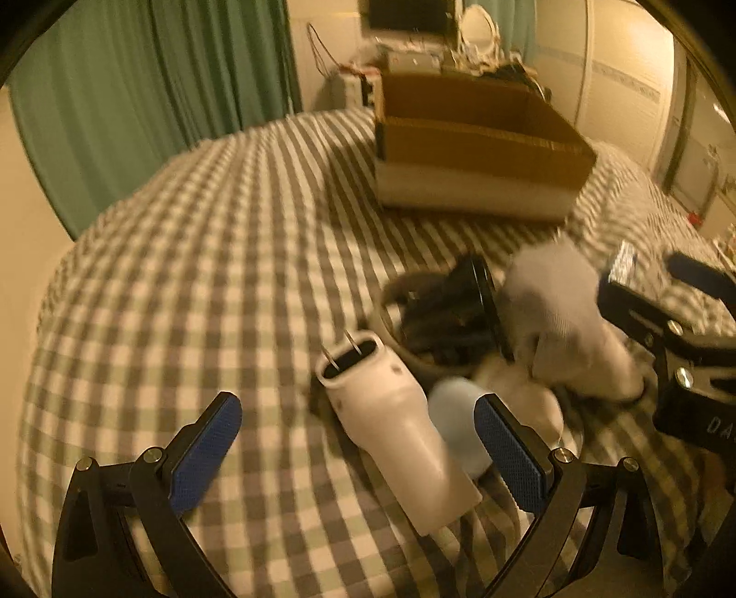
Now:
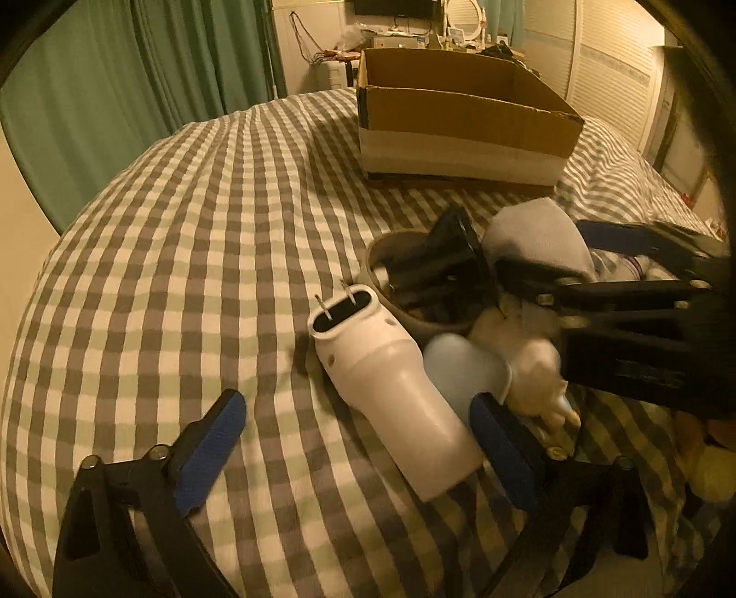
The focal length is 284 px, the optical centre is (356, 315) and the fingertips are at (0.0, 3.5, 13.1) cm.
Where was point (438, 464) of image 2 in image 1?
[437, 504]
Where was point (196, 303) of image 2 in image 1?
[213, 340]
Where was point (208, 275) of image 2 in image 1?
[224, 311]
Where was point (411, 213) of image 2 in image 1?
[423, 247]
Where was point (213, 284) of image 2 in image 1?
[229, 320]
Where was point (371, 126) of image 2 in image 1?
[388, 159]
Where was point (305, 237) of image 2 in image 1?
[320, 273]
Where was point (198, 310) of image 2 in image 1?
[215, 347]
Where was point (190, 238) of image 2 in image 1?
[205, 273]
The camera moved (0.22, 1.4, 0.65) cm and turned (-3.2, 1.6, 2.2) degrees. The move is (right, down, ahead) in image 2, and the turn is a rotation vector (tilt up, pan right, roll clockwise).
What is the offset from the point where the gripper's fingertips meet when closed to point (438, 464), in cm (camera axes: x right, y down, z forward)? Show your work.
Match in image 1: (437, 504)
Lens distortion: too large to triangulate
Depth ≈ 9.2 cm
Right of the camera ≈ 3.0 cm
Down from the camera ≈ 5.6 cm
From the fingertips = (right, down, depth) − fingertips = (3.0, 5.6, 9.2) − (0.0, 3.5, 13.1) = (3.0, 2.1, -3.9) cm
Between the fingers? maybe
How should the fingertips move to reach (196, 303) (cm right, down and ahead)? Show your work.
Match in image 1: (213, 340)
Lens distortion: too large to triangulate
Depth ≈ 11.8 cm
Right of the camera ≈ -7.5 cm
Down from the camera ≈ -0.5 cm
From the fingertips = (right, down, depth) − fingertips = (-7.5, -0.5, 11.8) − (0.0, 3.5, 13.1) = (-7.5, -4.0, -1.3) cm
Between the fingers? no
